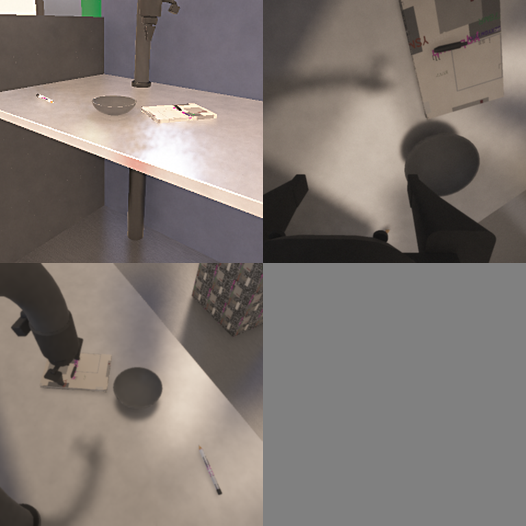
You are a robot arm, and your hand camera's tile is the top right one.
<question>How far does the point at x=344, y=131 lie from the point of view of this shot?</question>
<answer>32.7 cm</answer>
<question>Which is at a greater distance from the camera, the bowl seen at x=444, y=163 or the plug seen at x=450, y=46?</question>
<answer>the bowl</answer>
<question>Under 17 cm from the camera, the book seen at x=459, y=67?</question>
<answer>no</answer>
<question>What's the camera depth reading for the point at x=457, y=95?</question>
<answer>30.6 cm</answer>
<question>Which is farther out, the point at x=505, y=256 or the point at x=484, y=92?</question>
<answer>the point at x=505, y=256</answer>
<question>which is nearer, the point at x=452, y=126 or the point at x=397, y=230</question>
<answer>the point at x=452, y=126</answer>
